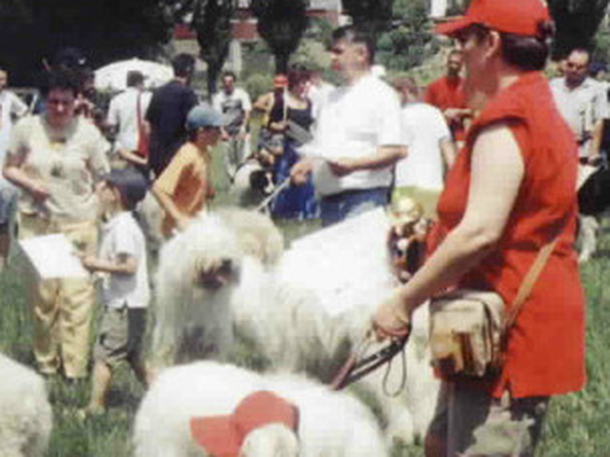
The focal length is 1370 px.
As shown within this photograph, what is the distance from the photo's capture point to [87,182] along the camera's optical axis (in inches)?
369

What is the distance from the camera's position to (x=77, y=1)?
17982 millimetres

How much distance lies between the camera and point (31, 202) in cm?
944

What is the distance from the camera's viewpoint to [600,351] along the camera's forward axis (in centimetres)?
905

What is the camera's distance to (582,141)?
45.9 feet

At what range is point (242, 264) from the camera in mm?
7297

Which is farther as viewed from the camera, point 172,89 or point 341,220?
point 172,89

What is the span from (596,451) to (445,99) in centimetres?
373

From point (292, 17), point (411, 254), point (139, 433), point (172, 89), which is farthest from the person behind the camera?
point (292, 17)

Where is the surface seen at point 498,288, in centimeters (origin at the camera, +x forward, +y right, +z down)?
(419, 58, 18)

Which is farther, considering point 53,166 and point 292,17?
point 292,17

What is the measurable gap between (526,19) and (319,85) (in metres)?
14.0

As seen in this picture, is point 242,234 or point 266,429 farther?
point 242,234

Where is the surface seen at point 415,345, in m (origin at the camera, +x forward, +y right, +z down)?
(7.23, 0.58, 0.61)

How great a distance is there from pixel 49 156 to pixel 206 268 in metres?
2.64

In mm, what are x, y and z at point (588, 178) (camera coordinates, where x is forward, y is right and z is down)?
(13065, 2653, -466)

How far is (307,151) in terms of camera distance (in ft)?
25.6

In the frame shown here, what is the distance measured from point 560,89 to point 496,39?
9914mm

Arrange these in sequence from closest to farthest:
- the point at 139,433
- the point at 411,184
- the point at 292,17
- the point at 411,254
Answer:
1. the point at 139,433
2. the point at 411,254
3. the point at 411,184
4. the point at 292,17

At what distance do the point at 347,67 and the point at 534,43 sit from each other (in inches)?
155

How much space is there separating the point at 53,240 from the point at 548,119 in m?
4.67

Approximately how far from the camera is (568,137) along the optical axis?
4213mm

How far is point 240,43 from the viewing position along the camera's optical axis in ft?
131
